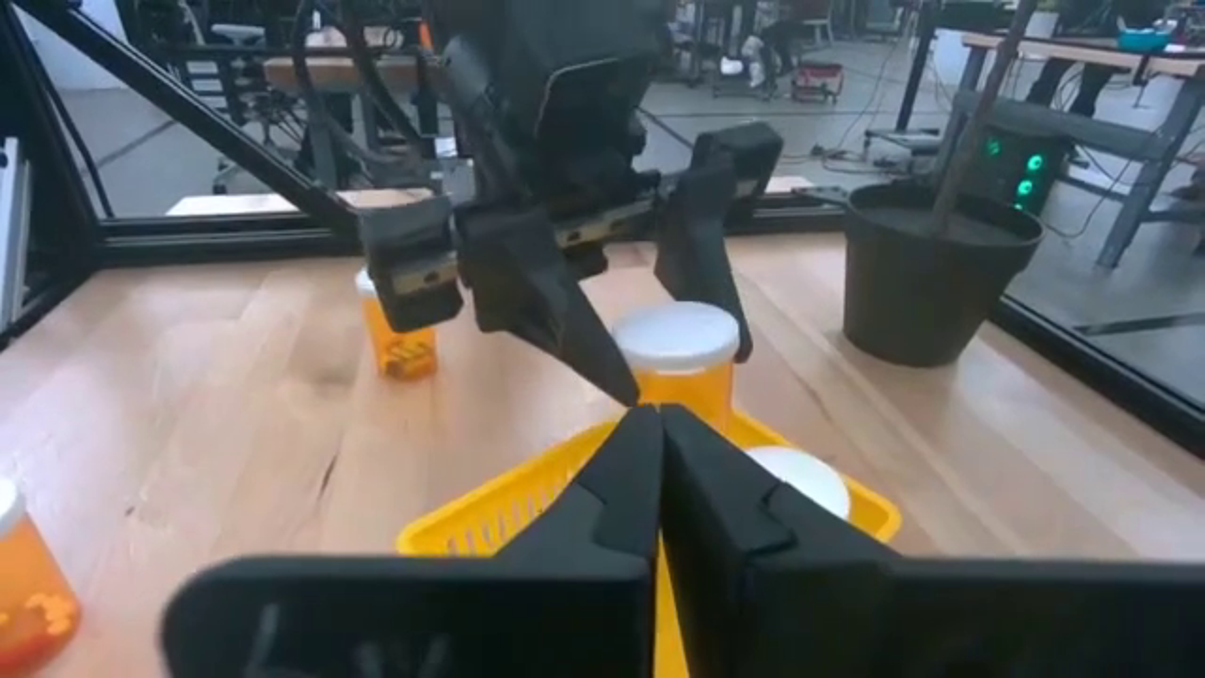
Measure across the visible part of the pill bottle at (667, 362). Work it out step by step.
True size ≈ 3.8 cm
Edges: (626, 358), (733, 369)
Apparent size = √((733 − 626)² + (369 − 358)²) = 108 px
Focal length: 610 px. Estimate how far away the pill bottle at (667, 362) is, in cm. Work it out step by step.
Distance from the camera = focal length × true size / apparent size = 610 × 3.8 / 108 = 21.5 cm
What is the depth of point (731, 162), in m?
0.26
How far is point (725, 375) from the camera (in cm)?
21.9
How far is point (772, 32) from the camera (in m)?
4.74
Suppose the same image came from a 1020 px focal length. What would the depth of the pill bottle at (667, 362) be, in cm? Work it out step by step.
Distance from the camera = focal length × true size / apparent size = 1020 × 3.8 / 108 = 35.9 cm
